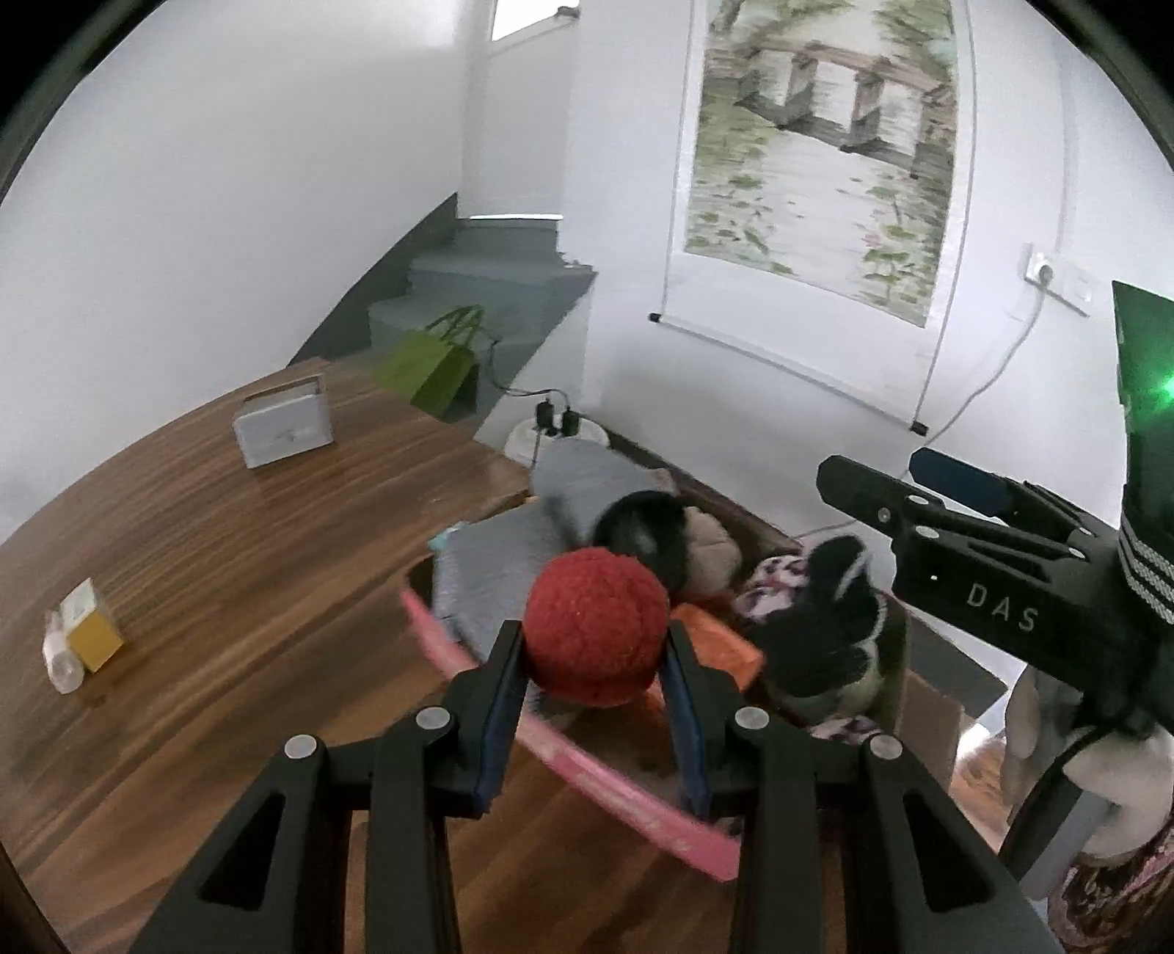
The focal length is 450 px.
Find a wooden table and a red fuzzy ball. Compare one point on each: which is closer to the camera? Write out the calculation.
Wooden table: at (220, 550), depth ≈ 29.1 cm
Red fuzzy ball: at (596, 635), depth ≈ 9.9 cm
Depths: 9.9 < 29.1
Closer to the camera: red fuzzy ball
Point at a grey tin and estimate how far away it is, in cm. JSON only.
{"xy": [282, 431], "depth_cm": 38.6}
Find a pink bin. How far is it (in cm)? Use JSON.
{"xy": [624, 803], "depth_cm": 16.1}
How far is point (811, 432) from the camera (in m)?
1.01
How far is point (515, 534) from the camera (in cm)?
19.2
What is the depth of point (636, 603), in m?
0.10
